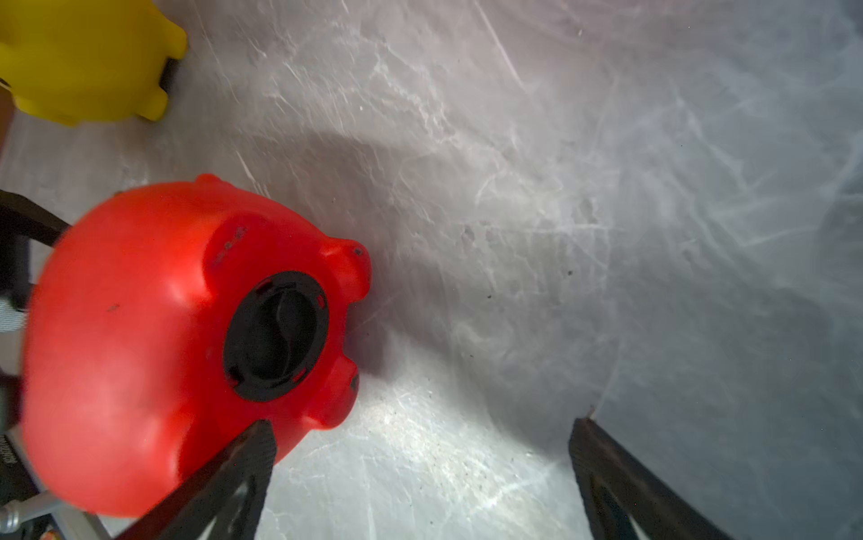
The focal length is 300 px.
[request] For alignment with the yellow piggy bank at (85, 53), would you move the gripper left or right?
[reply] Left, judging by the image.
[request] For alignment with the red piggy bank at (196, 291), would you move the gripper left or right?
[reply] Left, judging by the image.
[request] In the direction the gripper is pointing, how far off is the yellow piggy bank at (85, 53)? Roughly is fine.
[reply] I'd say 17 centimetres.
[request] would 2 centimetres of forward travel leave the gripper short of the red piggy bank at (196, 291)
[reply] Nope
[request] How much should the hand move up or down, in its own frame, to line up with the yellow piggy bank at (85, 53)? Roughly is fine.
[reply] The gripper should go 11 centimetres up.
